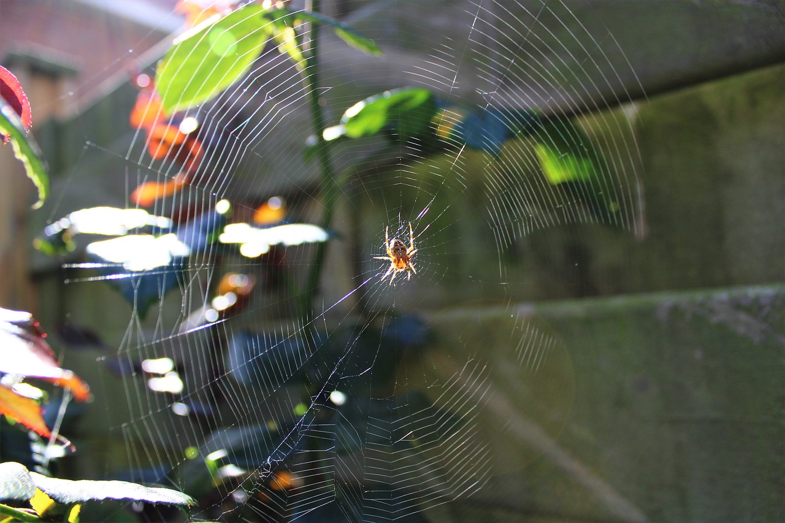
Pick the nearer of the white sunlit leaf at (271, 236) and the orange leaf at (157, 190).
white sunlit leaf
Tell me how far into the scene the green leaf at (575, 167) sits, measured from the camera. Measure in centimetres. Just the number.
27.8
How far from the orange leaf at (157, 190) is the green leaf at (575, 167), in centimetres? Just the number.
18.0
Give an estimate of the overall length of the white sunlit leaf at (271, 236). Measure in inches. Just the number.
1.6
